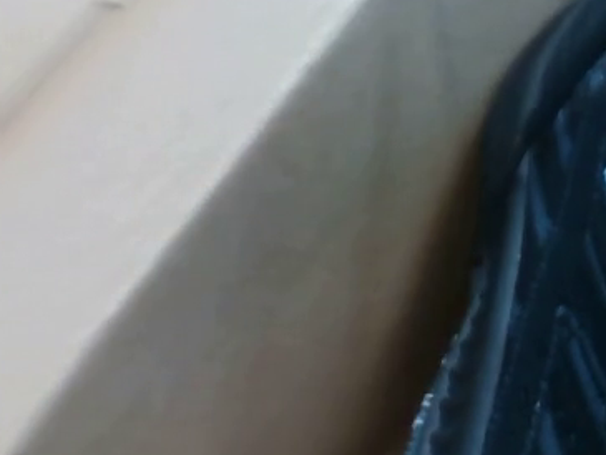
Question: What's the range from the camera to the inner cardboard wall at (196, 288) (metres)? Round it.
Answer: approximately 0.18 m

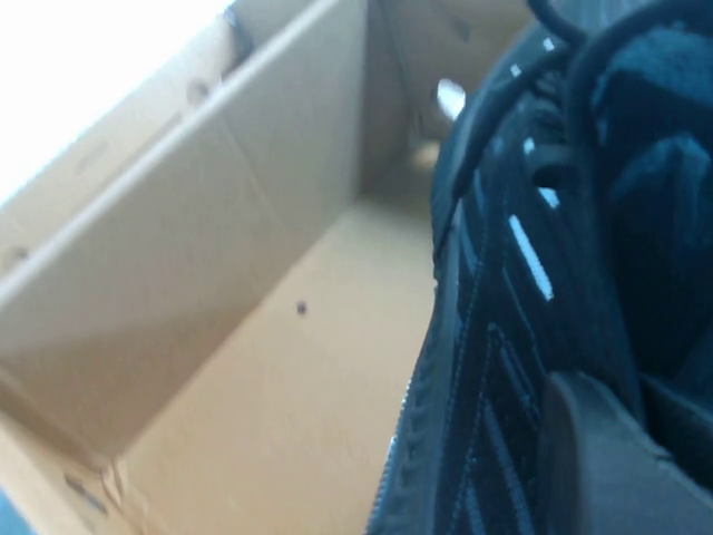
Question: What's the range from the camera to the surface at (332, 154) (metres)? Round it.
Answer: approximately 0.44 m

